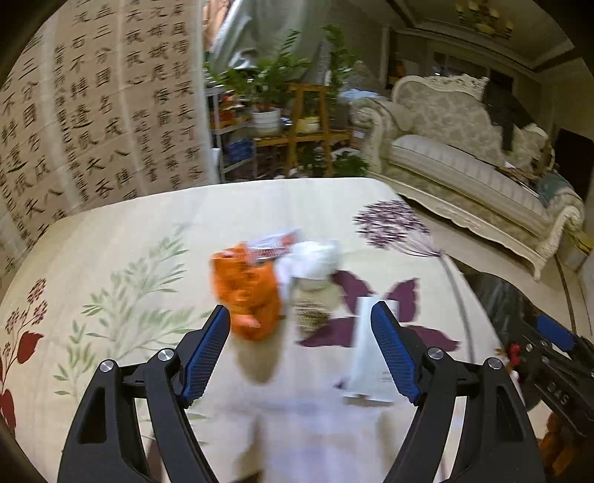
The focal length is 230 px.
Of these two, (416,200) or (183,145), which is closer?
(183,145)

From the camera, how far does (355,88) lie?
2531 millimetres

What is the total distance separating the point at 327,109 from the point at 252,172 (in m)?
0.661

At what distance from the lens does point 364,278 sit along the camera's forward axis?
21.5 centimetres

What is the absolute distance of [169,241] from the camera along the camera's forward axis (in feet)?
0.829

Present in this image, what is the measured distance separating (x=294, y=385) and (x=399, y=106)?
202.9 centimetres

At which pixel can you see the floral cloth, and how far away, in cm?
(123, 237), 25.8 cm

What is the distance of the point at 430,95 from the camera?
1.408 m

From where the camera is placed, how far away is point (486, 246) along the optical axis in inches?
48.00

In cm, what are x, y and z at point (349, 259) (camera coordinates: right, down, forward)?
(5.2, 1.0, 23.5)

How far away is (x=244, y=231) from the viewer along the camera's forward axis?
26.9 cm

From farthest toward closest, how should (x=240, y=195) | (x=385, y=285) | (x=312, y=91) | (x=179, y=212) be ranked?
1. (x=312, y=91)
2. (x=240, y=195)
3. (x=179, y=212)
4. (x=385, y=285)

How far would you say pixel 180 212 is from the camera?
0.302 meters

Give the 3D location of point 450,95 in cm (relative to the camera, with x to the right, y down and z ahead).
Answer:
(131.3, -133.9, 130.5)

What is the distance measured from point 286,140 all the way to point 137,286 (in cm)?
105.9

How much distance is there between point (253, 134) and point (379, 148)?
2.829 ft

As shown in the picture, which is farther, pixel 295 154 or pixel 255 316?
pixel 295 154

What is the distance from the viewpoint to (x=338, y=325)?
0.585 ft
